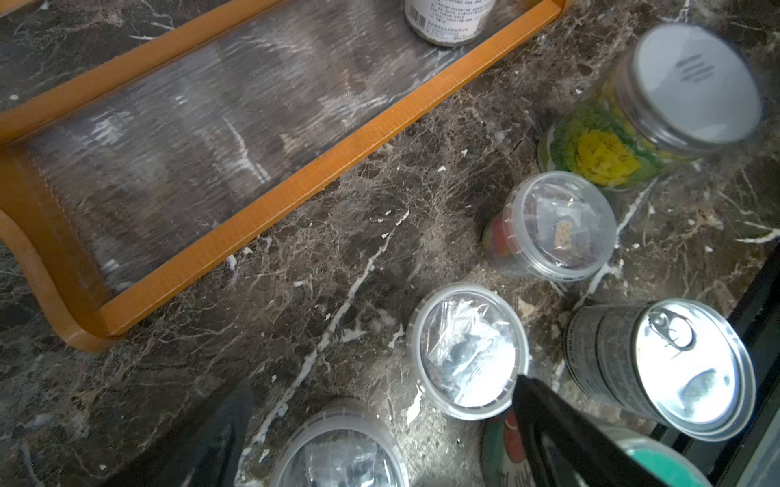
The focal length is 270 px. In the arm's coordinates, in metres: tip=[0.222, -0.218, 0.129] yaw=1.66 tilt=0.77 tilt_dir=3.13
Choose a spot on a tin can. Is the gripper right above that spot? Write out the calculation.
Tin can: at (659, 359)
Where the gripper would land: (369, 354)
Error right in the image ≈ 0.174 m
Error up in the image ≈ 0.001 m
Image right, in the arm's axes = (cos(yaw), sin(yaw)) = (cos(1.66), sin(1.66)) = (-0.089, 0.996)
Image up, in the arm's axes = (-sin(yaw), cos(yaw)) = (-0.996, -0.089)
Move = error right · image right + error up · image up = 0.174 · (-0.089, 0.996) + 0.001 · (-0.996, -0.089) = (-0.016, 0.173) m
New position = tip + move = (0.222, -0.218) + (-0.016, 0.173) = (0.206, -0.045) m
Distance to move = √((-0.016)² + 0.173²) = 0.174 m
Lined up (within 0.02 m)? 0.174 ≥ 0.02, so no
